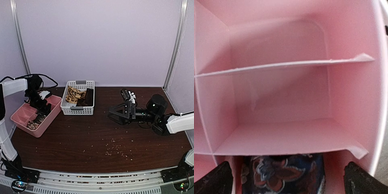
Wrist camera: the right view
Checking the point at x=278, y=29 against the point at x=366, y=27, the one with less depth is the point at x=366, y=27.
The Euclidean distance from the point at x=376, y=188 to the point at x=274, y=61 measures 140mm.
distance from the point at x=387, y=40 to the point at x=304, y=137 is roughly 96mm
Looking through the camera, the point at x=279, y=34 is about 136mm away.
